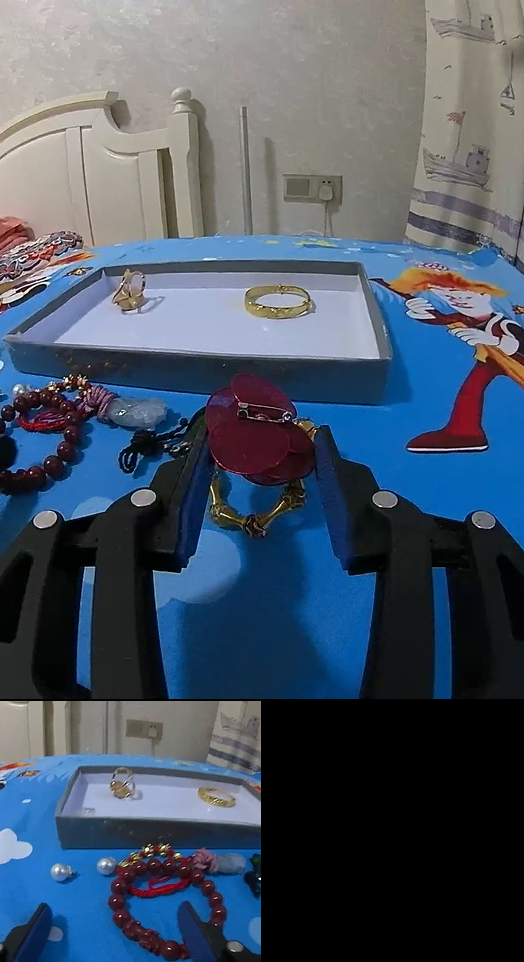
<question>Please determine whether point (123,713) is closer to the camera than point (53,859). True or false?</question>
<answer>False.</answer>
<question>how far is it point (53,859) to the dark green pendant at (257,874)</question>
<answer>Approximately 18.3 cm.</answer>
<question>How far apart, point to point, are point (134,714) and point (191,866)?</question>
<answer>Approximately 93.2 cm.</answer>
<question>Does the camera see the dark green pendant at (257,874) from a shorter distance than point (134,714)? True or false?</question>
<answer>True.</answer>
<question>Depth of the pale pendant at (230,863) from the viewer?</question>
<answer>Approximately 16.2 cm.</answer>
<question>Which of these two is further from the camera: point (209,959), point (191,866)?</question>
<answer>Point (191,866).</answer>
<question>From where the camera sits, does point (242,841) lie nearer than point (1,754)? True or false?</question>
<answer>True.</answer>
